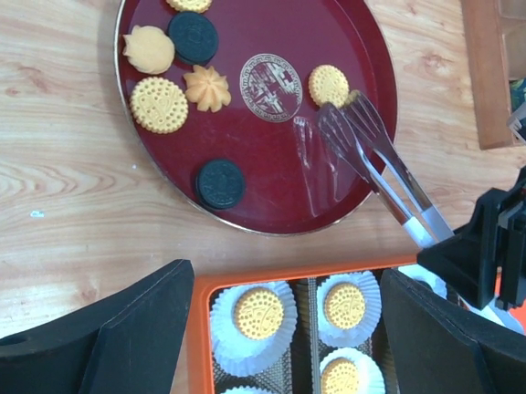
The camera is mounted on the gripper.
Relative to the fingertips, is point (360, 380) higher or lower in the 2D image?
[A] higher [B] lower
B
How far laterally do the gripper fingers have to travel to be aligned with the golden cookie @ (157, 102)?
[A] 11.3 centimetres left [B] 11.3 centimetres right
A
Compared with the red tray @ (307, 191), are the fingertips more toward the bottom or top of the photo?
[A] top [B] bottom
B
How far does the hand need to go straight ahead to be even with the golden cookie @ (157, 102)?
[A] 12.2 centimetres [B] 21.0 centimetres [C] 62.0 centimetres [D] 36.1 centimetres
B
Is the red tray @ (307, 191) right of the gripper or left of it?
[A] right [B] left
A
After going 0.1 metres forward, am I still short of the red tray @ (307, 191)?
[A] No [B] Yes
B
